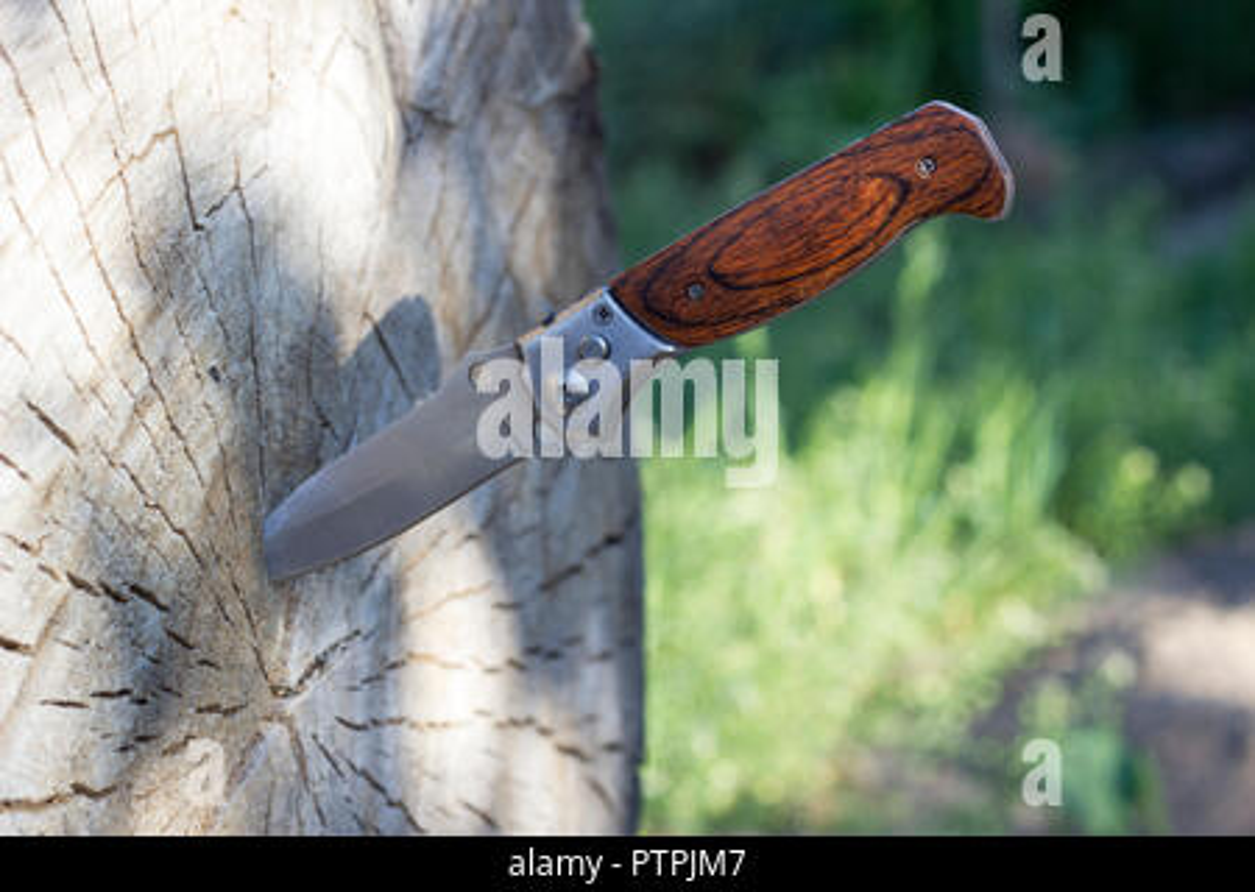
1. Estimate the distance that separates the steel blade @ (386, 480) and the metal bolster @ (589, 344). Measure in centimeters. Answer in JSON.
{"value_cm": 5.5}
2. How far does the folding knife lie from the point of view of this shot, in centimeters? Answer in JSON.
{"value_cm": 51.2}
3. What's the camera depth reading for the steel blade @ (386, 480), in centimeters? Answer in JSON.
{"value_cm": 50.2}
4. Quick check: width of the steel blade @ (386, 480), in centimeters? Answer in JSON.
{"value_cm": 2.1}
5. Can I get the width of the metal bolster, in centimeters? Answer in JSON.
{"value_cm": 2.4}
